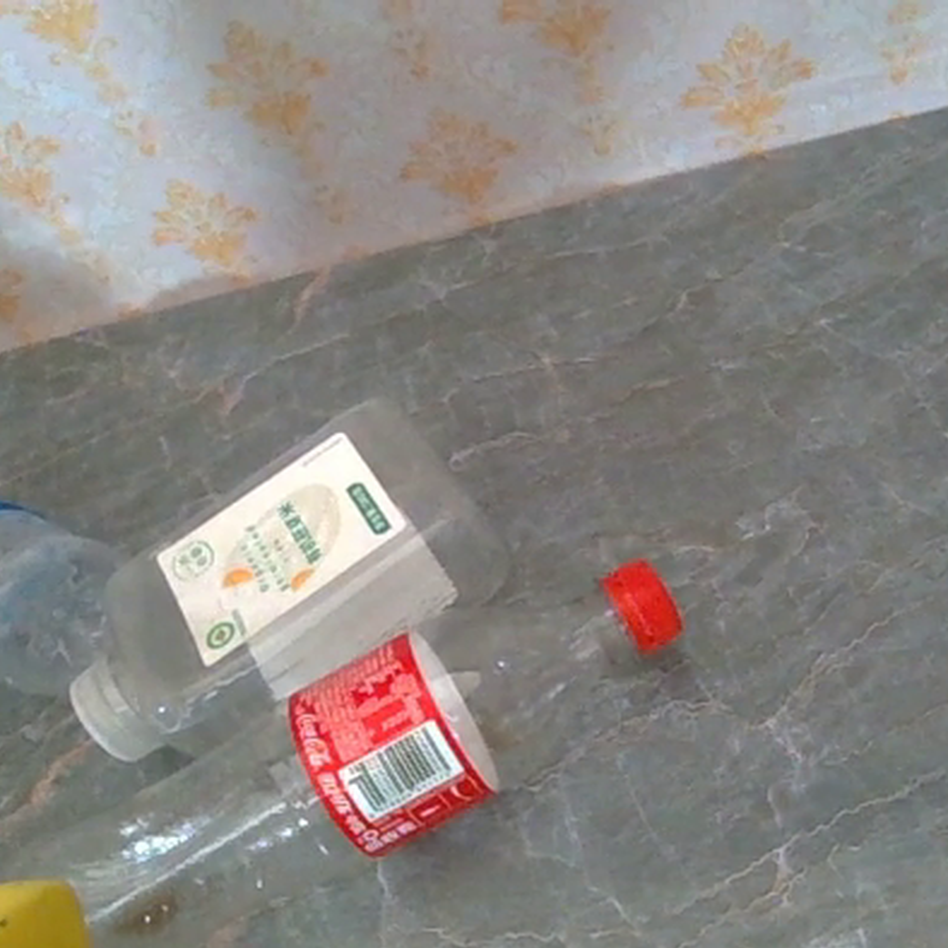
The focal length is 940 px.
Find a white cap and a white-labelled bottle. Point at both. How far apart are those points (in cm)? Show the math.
White cap: pixel (104, 711), depth ~ 34.2 cm
White-labelled bottle: pixel (345, 542), depth ~ 34.0 cm
Offset in the image plane ~ 10.8 cm
Depth offset = 34.2 - 34.0 = 0.2 cm
Distance = sqrt(offset in the image plane**2 + depth offset**2) = sqrt(10.8**2 + 0.2**2) = 10.8 cm
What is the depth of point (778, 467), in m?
0.371
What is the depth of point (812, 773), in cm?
30.8
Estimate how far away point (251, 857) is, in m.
0.312
